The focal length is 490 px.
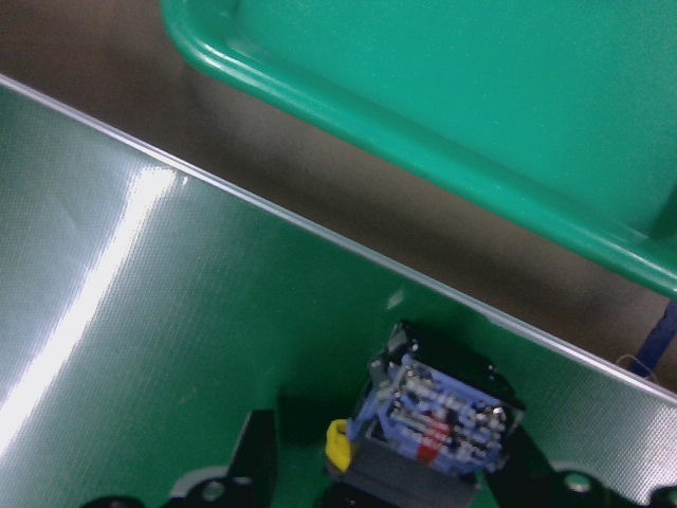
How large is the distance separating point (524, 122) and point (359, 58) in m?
0.073

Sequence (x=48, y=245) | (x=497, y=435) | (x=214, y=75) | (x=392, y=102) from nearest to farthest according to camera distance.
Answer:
(x=497, y=435) → (x=48, y=245) → (x=214, y=75) → (x=392, y=102)

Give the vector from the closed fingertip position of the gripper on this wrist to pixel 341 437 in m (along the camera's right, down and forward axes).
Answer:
(-0.012, -0.008, -0.027)

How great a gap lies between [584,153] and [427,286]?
10.9 centimetres

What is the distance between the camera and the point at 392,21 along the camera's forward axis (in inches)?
7.89

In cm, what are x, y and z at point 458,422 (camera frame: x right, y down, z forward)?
(3.0, 4.2, 12.3)

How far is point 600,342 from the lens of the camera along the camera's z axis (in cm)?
22.0

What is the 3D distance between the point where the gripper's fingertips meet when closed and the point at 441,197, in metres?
0.102

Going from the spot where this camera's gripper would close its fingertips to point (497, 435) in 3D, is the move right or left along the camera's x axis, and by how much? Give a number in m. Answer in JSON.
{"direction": "right", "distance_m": 0.028}

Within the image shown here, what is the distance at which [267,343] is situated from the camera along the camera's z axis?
15.2cm

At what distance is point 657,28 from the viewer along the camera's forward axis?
0.198m

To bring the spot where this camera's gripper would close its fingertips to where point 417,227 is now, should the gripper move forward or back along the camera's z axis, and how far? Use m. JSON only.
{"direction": "forward", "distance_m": 0.054}

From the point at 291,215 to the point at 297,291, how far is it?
0.076ft

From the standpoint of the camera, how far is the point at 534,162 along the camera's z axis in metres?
0.207

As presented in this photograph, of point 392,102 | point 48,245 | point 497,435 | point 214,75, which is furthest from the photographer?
point 392,102

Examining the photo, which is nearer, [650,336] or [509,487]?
[509,487]

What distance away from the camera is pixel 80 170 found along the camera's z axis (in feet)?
0.478

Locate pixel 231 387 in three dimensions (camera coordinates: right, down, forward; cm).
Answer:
(-3.4, 4.2, 15.4)

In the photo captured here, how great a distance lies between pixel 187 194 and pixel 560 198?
150 millimetres

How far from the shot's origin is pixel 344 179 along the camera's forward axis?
212 mm

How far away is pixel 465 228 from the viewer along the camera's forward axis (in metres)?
0.214

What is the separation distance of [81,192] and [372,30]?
0.128 metres

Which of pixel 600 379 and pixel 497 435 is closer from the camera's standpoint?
pixel 497 435

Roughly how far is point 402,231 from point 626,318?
0.351 feet

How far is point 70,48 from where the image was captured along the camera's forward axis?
208mm

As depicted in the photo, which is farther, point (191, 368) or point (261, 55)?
point (261, 55)

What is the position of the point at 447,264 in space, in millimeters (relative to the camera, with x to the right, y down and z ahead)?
(47, 4, 216)
